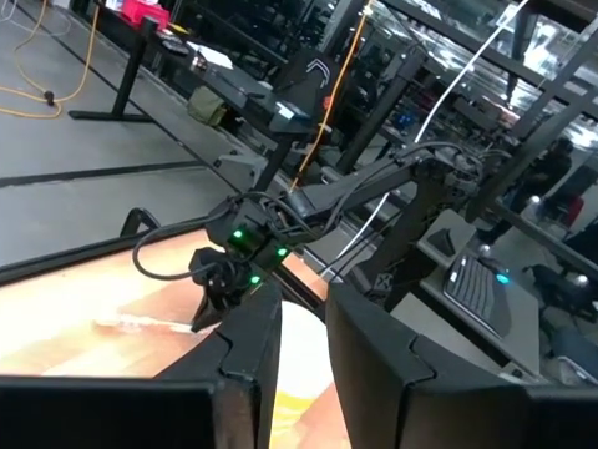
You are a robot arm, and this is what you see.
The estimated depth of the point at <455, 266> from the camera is 4 feet.
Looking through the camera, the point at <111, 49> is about 14 feet away.
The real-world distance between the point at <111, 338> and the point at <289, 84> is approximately 10 feet.
